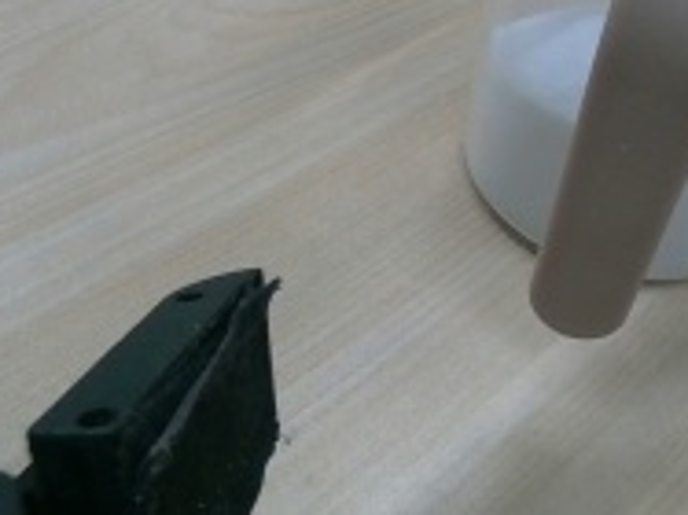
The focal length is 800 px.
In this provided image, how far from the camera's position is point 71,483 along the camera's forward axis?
68mm

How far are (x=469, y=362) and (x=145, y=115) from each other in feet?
0.340

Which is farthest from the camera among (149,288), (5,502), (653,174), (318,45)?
(318,45)

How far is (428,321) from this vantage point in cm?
16.8

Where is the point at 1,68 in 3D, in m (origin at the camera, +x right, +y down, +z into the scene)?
(-0.084, -0.048, 0.219)

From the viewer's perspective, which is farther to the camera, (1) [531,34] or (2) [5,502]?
(1) [531,34]

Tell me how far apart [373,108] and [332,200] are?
0.035 metres

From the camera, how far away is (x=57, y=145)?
0.201 m

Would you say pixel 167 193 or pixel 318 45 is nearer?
pixel 167 193

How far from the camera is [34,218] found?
18.6 centimetres

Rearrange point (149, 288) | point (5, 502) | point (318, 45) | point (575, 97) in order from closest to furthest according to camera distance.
point (5, 502), point (575, 97), point (149, 288), point (318, 45)

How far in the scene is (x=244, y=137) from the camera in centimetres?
20.4

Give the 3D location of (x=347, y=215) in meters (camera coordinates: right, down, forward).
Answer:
(0.002, -0.010, 0.187)

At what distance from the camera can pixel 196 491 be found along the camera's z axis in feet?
0.260

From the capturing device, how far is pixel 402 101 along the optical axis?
21.4 cm

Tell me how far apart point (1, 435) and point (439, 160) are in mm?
111

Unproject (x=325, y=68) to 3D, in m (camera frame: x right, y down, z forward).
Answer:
(-0.004, -0.052, 0.223)

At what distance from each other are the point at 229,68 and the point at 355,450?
0.117 m

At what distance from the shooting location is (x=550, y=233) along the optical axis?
128 millimetres

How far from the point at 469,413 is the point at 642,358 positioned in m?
0.040

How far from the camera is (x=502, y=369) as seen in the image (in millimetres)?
160

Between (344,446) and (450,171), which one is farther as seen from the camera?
(450,171)

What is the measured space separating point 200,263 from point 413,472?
6.5 centimetres
